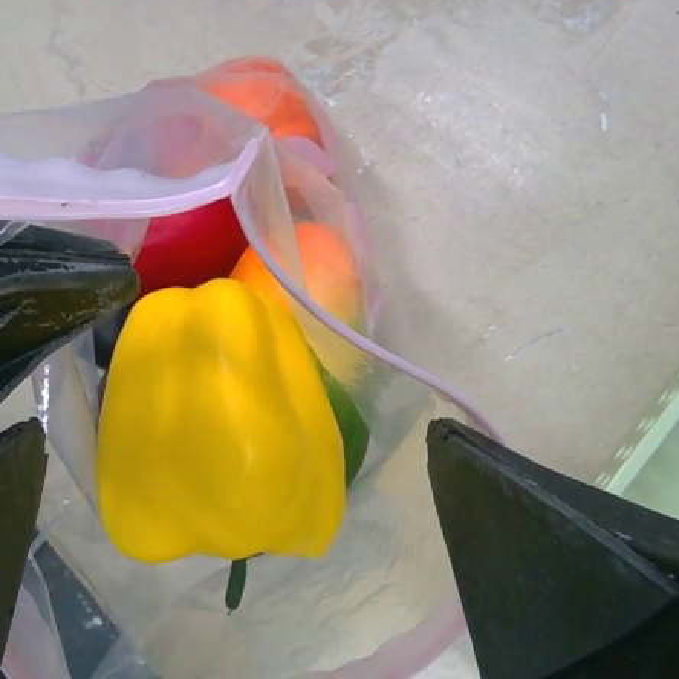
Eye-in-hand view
Prompt: Would a 3 cm slot accommodate the yellow pepper at (220, 450) widthwise?
Response: Nope

